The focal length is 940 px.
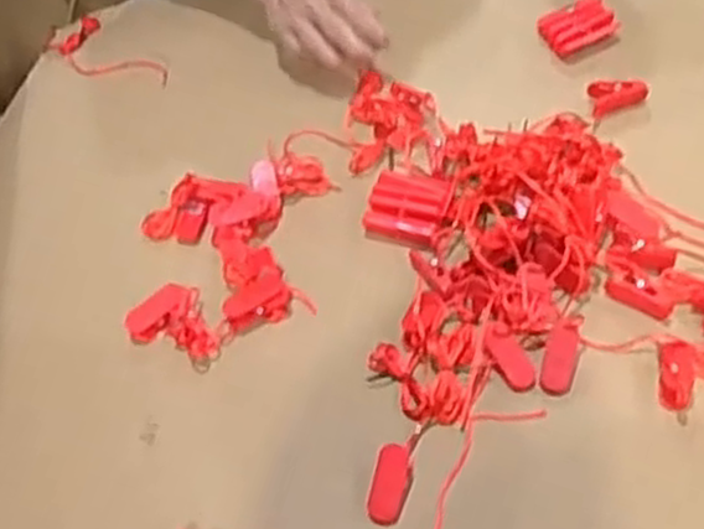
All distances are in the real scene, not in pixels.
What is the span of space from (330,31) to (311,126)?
8.2 centimetres

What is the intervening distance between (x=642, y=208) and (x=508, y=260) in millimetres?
113

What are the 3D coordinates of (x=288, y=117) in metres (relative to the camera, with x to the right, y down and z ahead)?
(-0.056, -0.130, 0.833)

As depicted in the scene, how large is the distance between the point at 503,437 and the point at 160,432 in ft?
0.77

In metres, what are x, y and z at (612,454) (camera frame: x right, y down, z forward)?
(0.172, 0.125, 0.613)

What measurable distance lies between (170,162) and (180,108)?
0.07m

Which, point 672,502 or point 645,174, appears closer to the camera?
point 672,502

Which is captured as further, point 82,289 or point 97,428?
point 82,289

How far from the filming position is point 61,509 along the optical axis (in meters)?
0.62

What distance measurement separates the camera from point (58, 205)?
795 millimetres

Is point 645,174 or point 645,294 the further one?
point 645,174

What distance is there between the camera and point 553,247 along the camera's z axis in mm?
685

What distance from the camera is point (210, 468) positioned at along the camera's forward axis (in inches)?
24.93

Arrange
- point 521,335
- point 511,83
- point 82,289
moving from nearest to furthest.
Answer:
point 521,335, point 82,289, point 511,83

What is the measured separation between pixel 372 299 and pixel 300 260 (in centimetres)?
7.3

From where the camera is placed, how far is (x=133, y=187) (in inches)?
31.40

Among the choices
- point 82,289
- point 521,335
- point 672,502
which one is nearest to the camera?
point 672,502

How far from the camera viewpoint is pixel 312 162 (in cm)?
77.3

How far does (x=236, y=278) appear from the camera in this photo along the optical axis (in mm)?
716

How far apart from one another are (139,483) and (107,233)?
22.9 centimetres

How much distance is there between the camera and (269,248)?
0.74 meters

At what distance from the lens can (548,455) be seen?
616 mm

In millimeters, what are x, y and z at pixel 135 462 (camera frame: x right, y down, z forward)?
(-147, 135, 637)
